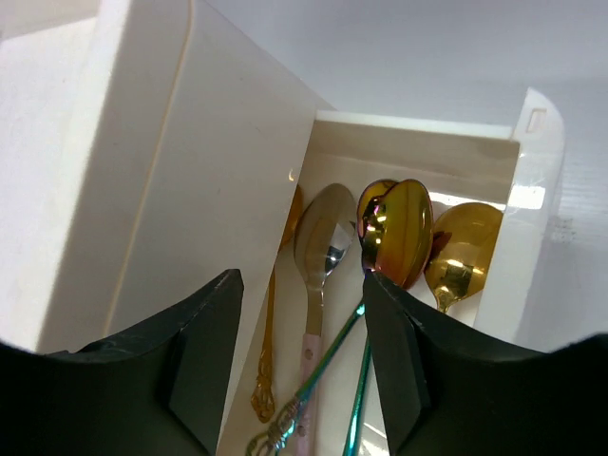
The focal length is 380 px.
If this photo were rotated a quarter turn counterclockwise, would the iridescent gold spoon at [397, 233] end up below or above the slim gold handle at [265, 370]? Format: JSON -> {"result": "above"}
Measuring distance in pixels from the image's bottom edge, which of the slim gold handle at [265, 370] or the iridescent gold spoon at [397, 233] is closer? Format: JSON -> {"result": "the slim gold handle"}
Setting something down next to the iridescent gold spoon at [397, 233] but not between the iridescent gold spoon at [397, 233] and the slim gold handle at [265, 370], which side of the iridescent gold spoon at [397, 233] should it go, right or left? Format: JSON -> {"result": "right"}
